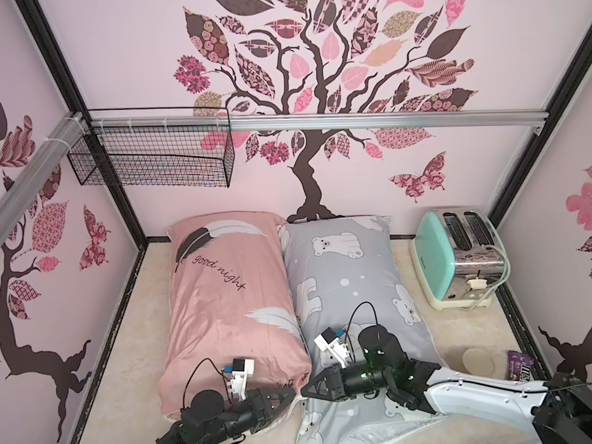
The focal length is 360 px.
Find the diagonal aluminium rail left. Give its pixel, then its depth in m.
(70, 131), 0.846 m
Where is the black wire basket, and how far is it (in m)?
(159, 150), 0.978 m
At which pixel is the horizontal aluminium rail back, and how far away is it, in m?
(167, 121), 0.927 m
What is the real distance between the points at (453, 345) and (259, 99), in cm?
82.9
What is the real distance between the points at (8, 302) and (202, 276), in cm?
39.9
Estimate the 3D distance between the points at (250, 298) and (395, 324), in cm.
35.7
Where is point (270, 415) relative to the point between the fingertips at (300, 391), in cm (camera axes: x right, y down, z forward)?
-5.9, 2.7, -5.6
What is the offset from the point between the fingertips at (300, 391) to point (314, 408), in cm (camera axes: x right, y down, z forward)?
3.1, 6.2, 6.9
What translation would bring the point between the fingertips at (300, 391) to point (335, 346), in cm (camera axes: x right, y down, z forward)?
7.2, -9.4, 0.3
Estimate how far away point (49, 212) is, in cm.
82.2
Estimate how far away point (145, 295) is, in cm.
109.2
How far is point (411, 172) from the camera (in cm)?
112.6
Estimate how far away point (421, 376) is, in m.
0.632
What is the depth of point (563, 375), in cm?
47.8
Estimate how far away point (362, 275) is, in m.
0.927
